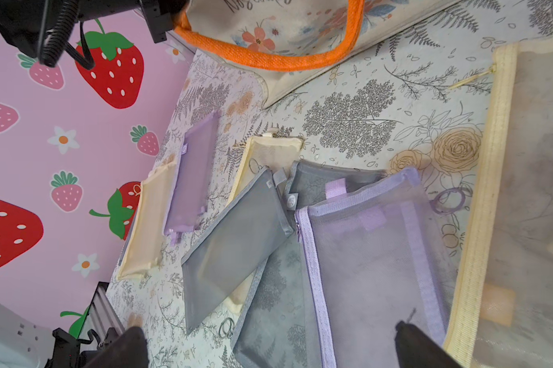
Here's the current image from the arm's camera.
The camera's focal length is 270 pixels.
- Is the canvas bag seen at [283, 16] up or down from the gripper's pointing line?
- Up.
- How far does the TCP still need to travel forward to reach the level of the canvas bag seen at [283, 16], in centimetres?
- 21.4 cm.
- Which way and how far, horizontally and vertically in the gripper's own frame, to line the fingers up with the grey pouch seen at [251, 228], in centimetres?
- Left by 2.8 cm, then down by 12.2 cm.
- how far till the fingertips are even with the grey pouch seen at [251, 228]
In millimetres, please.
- 250 mm.
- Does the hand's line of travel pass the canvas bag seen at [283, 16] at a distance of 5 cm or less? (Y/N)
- N.
